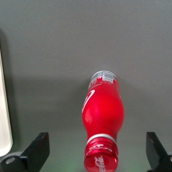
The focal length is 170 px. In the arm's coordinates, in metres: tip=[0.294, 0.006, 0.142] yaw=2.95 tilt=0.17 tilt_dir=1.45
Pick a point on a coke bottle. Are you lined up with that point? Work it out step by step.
Coke bottle: pixel (101, 121)
Spot straight below the gripper: (95, 135)
Gap right in the picture ~ 0.006 m
Gap up in the picture ~ 0.009 m
Picture right, in the arm's axes = (cos(yaw), sin(yaw)) = (cos(2.95), sin(2.95)) = (-0.982, 0.190)
Picture up, in the arm's axes = (-sin(yaw), cos(yaw)) = (-0.190, -0.982)
Move = gap right * picture right + gap up * picture up = 0.006 * (-0.982, 0.190) + 0.009 * (-0.190, -0.982) = (-0.008, -0.008) m
Target = tip + move = (0.294, 0.006) + (-0.008, -0.008) = (0.286, -0.002) m
Length of the move = sqrt((-0.008)**2 + (-0.008)**2) = 0.011 m
Lined up (within 0.02 m)? 0.011 < 0.02, so yes
